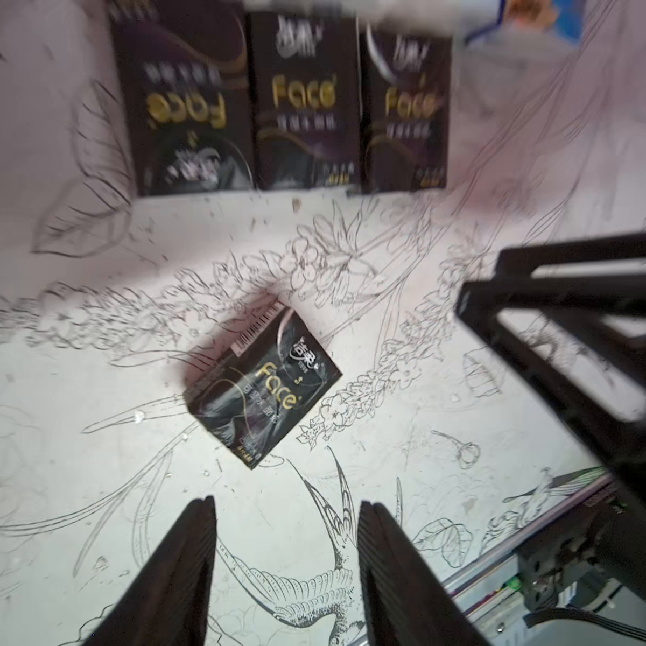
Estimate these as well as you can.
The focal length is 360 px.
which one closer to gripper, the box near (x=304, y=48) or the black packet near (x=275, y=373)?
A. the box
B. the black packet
B.

